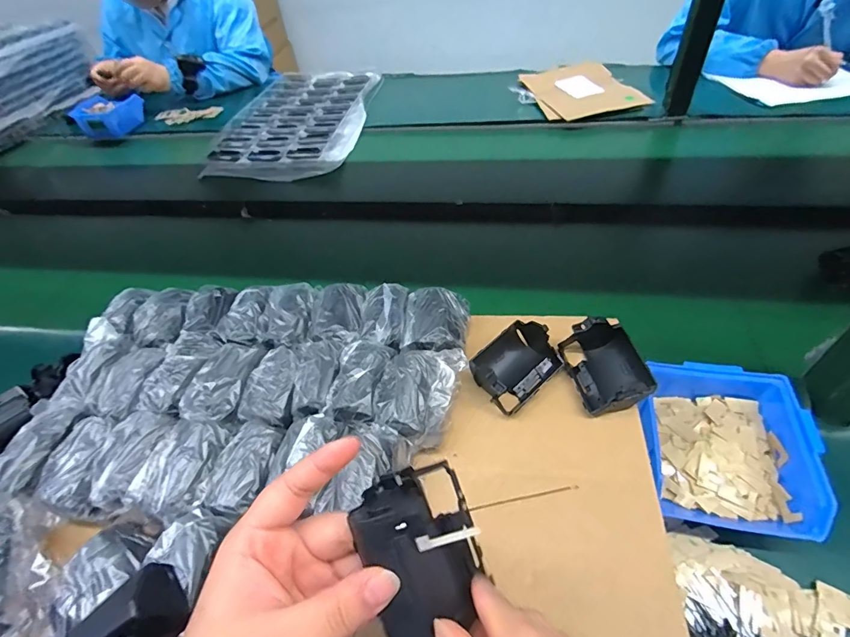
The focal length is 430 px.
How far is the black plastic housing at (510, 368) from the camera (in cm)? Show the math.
Edge pixels: (480, 387), (547, 326)
Actual size ≈ 7.7 cm
Apparent size = √((547 − 480)² + (387 − 326)²) = 91 px
Depth = focal length × actual size ÷ apparent size = 430 × 7.7 ÷ 91 = 36.4 cm
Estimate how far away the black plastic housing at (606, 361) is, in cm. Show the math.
Edge pixels: (583, 320), (627, 408)
Actual size ≈ 8.1 cm
Apparent size = √((627 − 583)² + (408 − 320)²) = 98 px
Depth = focal length × actual size ÷ apparent size = 430 × 8.1 ÷ 98 = 35.5 cm
